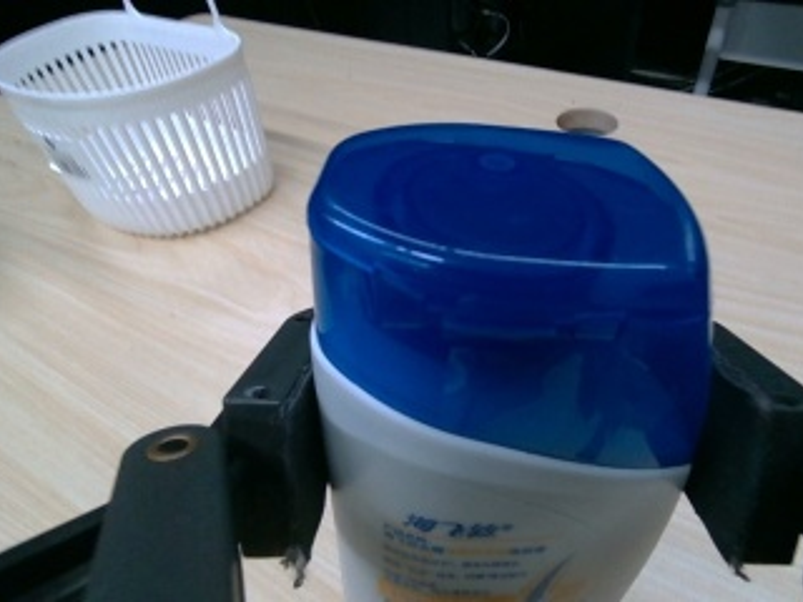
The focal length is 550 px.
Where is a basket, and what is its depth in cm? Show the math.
Position in the image: (131, 119)
Edge pixels: (44, 150), (251, 89)
Apparent span = √((251 - 44)² + (150 - 89)²) = 216 px
Physical span ≈ 12.7 cm
Distance from the camera = focal length × physical span / apparent span = 550 × 12.7 / 216 = 32.3 cm
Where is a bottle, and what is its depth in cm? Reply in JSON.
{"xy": [568, 369], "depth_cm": 6.2}
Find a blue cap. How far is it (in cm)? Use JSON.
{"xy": [475, 284], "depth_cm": 5.9}
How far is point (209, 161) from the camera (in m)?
0.339
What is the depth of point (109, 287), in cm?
33.4
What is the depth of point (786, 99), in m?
1.766
